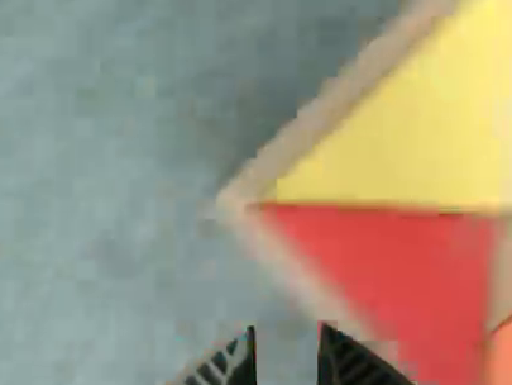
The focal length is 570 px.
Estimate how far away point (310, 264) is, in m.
0.161
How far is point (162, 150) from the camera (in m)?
0.165
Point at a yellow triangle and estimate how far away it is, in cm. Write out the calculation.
Pixel: (427, 139)
Opposite edges: (385, 78), (503, 196)
Size in the image = sqrt((503 - 385)^2 + (196 - 78)^2) = 167 px
Physical size ≈ 4.5 cm
Depth = focal length * physical size / size in the image = 570 * 4.5 / 167 = 15.4 cm
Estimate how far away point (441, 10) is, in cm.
14.8
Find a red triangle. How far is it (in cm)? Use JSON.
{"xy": [411, 270], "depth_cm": 16.1}
